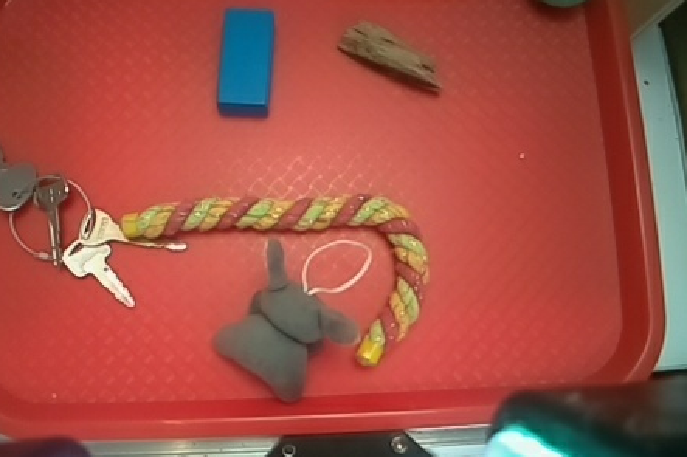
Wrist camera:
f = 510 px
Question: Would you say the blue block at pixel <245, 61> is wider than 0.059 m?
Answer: nope

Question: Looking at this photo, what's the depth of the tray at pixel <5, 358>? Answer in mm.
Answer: 282

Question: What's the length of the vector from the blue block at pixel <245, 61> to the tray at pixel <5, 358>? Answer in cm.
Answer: 21.7

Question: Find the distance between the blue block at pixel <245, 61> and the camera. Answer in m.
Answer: 0.289

